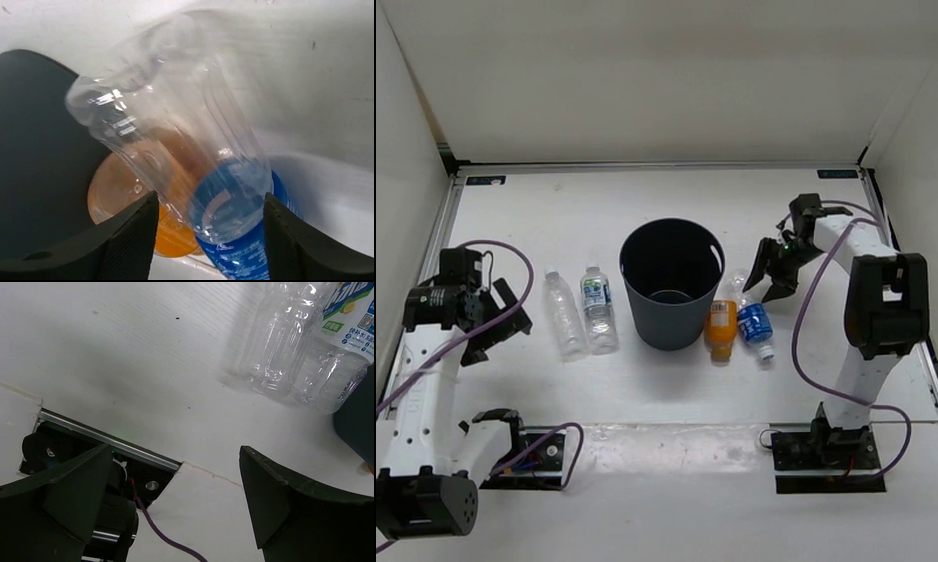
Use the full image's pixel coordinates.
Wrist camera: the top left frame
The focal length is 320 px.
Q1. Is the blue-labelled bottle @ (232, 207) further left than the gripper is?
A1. no

